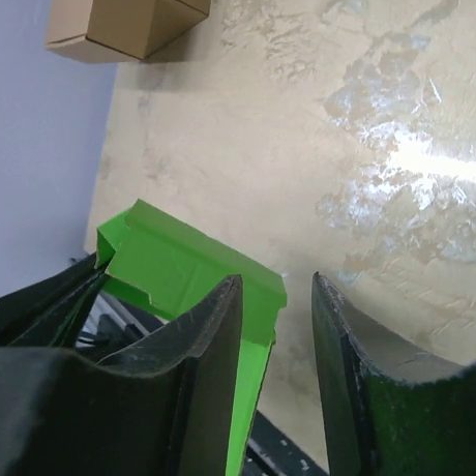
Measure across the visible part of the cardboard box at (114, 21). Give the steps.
Actual span ≈ 18.9 cm
Endpoints: (49, 21), (200, 21)
Span in pixels = 200 − 49 = 151 px
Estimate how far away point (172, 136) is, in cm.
50.5
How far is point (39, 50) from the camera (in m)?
0.613
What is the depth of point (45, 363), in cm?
3.3
